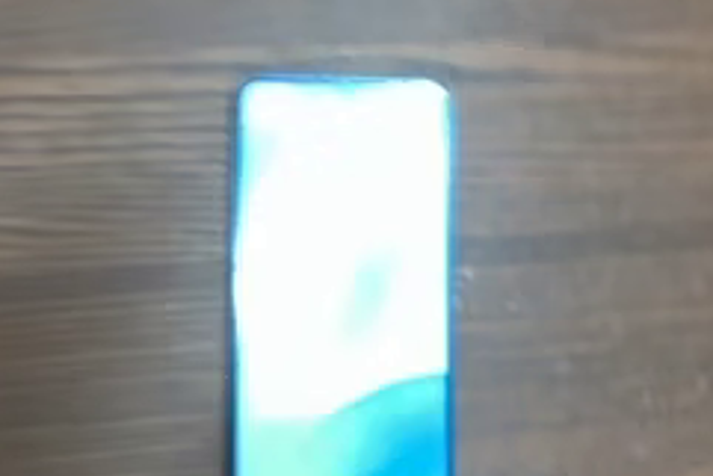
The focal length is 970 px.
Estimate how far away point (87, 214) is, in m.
0.323
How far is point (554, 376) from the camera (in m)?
0.345
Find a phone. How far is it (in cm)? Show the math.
Location: (344, 140)
Opposite edges: (232, 314), (451, 314)
Span in the image = 451 - 232 = 219 px
True span: about 7.5 cm
Depth = focal length * true span / span in the image = 970 * 7.5 / 219 = 33.2 cm
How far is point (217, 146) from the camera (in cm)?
33.4
